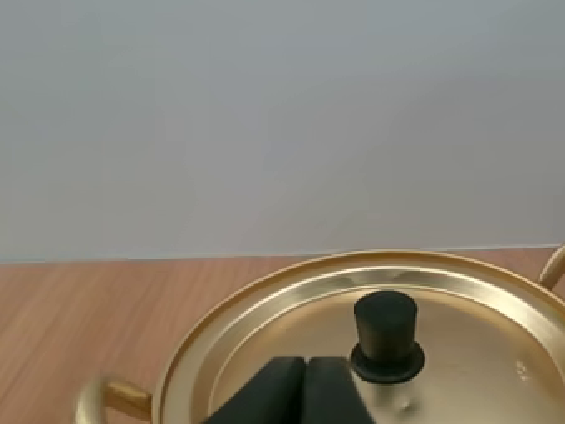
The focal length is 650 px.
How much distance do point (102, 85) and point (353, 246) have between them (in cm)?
19.1

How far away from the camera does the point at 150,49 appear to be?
39.3 cm

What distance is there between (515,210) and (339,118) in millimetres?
138

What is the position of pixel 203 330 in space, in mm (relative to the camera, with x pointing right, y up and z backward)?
(-32, -49, -275)

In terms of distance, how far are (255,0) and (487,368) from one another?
0.24 m

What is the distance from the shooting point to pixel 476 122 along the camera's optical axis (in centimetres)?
39.6

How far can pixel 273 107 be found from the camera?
0.40m

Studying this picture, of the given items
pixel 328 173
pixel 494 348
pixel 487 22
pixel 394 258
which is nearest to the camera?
pixel 494 348

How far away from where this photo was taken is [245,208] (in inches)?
17.57

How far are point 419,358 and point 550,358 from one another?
53 millimetres

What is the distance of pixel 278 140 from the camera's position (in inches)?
16.39

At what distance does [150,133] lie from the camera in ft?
1.39

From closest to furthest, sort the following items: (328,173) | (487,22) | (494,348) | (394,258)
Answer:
(494,348), (394,258), (487,22), (328,173)

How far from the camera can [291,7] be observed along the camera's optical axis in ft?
1.21

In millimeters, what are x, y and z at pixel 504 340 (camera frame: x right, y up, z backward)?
(89, -51, -249)

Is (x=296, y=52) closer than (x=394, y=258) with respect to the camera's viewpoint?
No

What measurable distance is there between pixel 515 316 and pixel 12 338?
0.29 metres

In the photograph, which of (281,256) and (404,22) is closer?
(404,22)

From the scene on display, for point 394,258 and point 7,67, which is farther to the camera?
point 7,67

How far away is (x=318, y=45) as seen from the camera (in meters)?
0.38

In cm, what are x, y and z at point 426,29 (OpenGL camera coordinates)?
(8.3, 10.6, -36.7)

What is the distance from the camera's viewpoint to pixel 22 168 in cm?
44.6

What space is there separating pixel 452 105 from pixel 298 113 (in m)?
0.10
